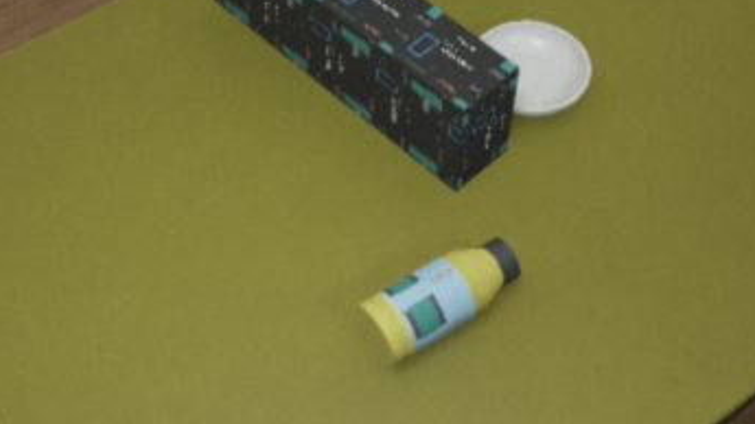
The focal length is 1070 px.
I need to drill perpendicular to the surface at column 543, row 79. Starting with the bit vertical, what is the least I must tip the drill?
about 0°
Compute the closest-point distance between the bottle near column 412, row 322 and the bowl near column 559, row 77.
about 0.114 m
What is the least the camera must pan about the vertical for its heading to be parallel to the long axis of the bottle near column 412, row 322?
about 56°
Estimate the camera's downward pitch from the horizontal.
about 55°
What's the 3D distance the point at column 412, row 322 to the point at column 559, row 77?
about 0.256 m
